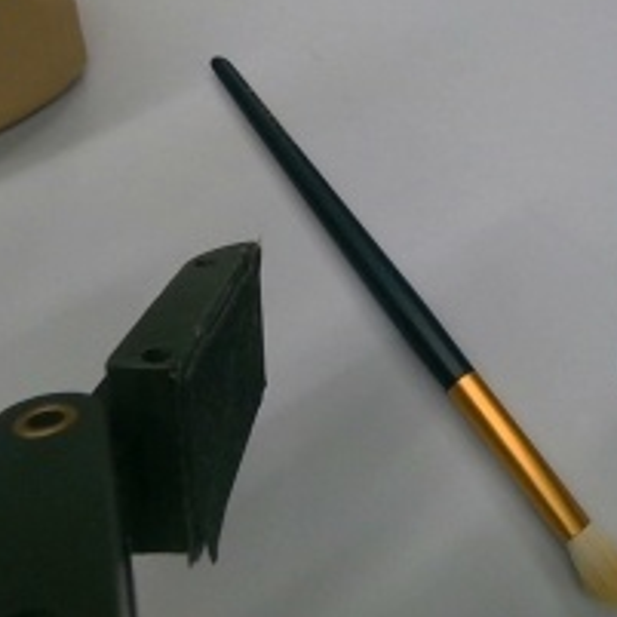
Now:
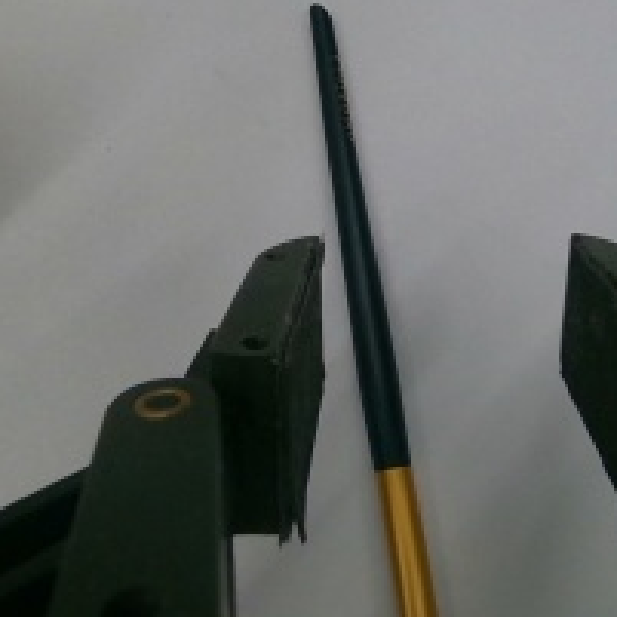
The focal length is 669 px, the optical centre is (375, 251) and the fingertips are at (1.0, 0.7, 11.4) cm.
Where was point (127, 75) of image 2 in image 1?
[236, 44]
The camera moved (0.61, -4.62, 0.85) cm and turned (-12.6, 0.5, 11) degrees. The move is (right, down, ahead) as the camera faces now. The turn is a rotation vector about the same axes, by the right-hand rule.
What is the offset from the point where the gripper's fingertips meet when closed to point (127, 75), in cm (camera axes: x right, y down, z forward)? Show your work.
In image 1: (236, 44)
Lens distortion: small
With the camera's turn undone = (236, 44) rotated by (12.6, -0.5, -11) degrees = (161, -96)
Shift in y = -96 - 75 = -171 px
Pixels from centre = -96 - 251 = -347 px
Depth = (focal length * move down - pixels from centre * move ahead) / shift = (669 * (-4.62) - (-347) * 0.85) / (-171) = (-3090.78 - (-294.95)) / (-171) = -2795.83 / (-171) = 16.3 cm
Right of the camera = (x - centre x) * depth / focal length = (127 - 375) * 16.3 / 669 = -6.0 cm
Down from the camera = (y - centre y) * depth / focal length = (75 - 251) * 16.3 / 669 = -4.3 cm
Offset = (right, down, depth) - fingertips = (-6.0, -4.3, 16.3) - (1.0, 0.7, 11.4) = (-7.0, -5.0, 4.9) cm
Between the fingers? no
